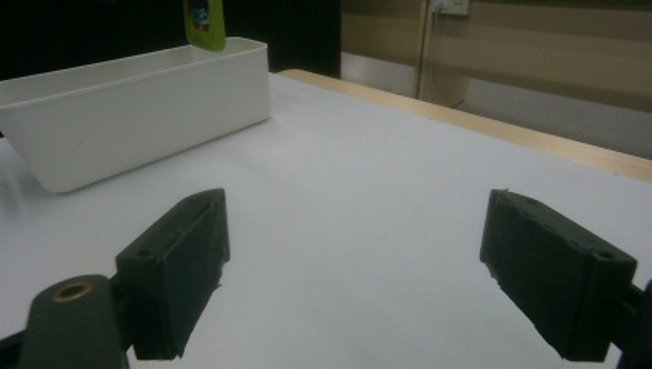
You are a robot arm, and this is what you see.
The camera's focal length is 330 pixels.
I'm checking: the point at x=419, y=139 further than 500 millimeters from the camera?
no

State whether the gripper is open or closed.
The gripper is open.

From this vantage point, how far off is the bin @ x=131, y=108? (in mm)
Roughly 335 millimeters.

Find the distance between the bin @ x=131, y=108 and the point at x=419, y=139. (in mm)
My estimate is 314 millimeters.

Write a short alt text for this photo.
Gripper over white table near white bin

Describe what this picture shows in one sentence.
Two dark gripper fingers are held apart above a white tabletop, with a long white plastic bin at the upper left and a green item at the bin's far end.

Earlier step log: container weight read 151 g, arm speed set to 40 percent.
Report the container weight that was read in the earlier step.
The container weight was read as 151 g.

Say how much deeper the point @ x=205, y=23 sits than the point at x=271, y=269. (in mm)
It's 126 millimeters deeper.

